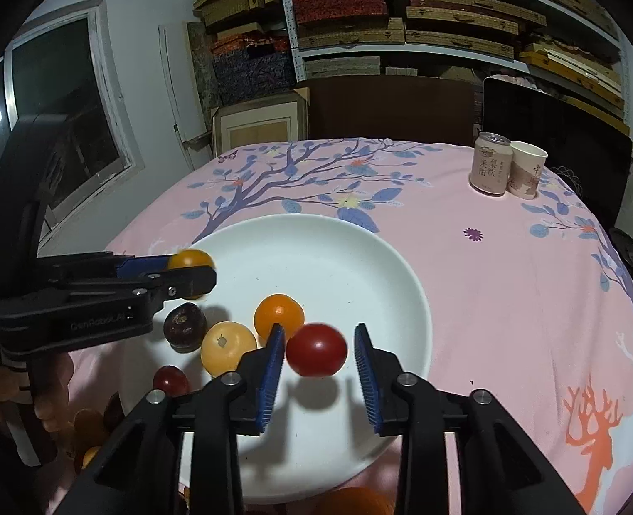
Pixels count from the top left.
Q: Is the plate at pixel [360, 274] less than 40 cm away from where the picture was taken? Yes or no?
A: Yes
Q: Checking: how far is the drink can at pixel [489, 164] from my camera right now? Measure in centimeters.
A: 30.2
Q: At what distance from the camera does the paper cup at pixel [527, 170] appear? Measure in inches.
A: 11.1
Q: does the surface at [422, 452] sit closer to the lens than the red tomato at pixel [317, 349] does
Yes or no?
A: Yes
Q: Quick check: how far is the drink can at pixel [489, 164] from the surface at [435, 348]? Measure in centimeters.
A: 29.9
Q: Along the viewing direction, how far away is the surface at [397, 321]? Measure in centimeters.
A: 17.8
